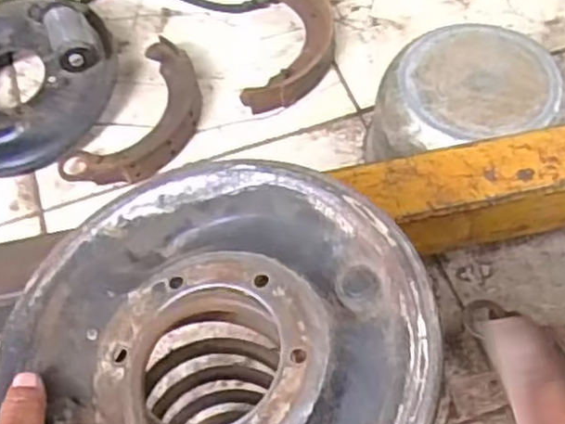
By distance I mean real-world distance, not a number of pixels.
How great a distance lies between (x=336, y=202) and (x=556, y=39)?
2.006ft

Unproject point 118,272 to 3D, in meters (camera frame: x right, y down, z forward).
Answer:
(-0.111, 0.041, 0.499)

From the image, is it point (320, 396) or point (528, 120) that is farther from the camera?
point (528, 120)

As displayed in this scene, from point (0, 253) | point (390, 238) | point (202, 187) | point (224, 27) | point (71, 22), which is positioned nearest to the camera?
point (390, 238)

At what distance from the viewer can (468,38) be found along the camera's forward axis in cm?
79.1

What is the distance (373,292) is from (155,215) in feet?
0.53

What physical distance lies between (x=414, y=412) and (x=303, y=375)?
68mm

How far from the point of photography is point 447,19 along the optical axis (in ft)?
3.21

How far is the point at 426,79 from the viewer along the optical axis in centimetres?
76.6

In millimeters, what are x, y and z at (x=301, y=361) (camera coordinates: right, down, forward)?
(11, 87, 424)

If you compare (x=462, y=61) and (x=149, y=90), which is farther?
(x=149, y=90)

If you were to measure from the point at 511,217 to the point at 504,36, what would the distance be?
9.35 inches

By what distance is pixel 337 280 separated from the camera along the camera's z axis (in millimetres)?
454

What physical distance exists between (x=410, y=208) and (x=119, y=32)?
55.0 cm

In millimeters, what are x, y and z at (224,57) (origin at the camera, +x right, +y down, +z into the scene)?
(-76, -205, 991)

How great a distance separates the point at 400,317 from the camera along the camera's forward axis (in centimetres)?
41.4

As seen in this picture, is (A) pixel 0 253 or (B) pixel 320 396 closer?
(B) pixel 320 396

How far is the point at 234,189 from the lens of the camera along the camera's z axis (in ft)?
1.61

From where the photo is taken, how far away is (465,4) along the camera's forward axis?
0.99 metres

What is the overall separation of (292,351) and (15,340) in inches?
7.04

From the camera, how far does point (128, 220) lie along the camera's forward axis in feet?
1.64

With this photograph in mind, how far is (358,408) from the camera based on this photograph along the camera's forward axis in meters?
0.41

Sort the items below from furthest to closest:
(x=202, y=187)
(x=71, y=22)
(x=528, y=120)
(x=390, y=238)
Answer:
(x=71, y=22) → (x=528, y=120) → (x=202, y=187) → (x=390, y=238)
